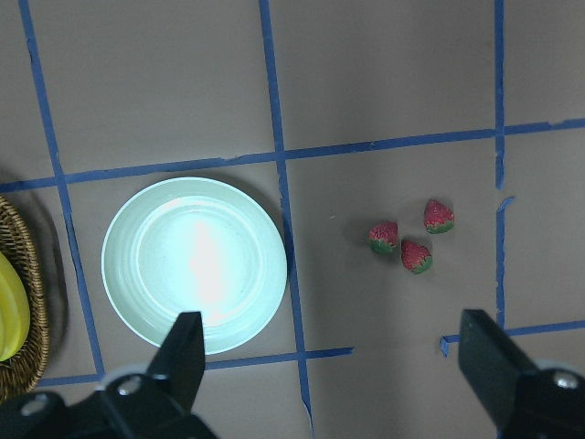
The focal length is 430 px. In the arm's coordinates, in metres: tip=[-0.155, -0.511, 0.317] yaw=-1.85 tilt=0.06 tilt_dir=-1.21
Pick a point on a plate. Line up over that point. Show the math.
Plate: at (192, 244)
Where the gripper would land: (304, 204)
Offset right in the picture ≈ -0.123 m
Offset up in the picture ≈ -0.042 m
Picture right, in the arm's axes = (cos(yaw), sin(yaw)) = (cos(-1.85), sin(-1.85)) = (-0.276, -0.961)
Picture up, in the arm's axes = (-sin(yaw), cos(yaw)) = (0.961, -0.276)
Move = offset right × picture right + offset up × picture up = -0.123 × (-0.276, -0.961) + (-0.042) × (0.961, -0.276) = (-0.006, 0.130) m
Target = tip + move = (-0.155, -0.511) + (-0.006, 0.130) = (-0.161, -0.381) m
Distance to move = √((-0.006)² + 0.130²) = 0.130 m
Lined up before the move (within 0.02 m)? 0.130 ≥ 0.02, so no
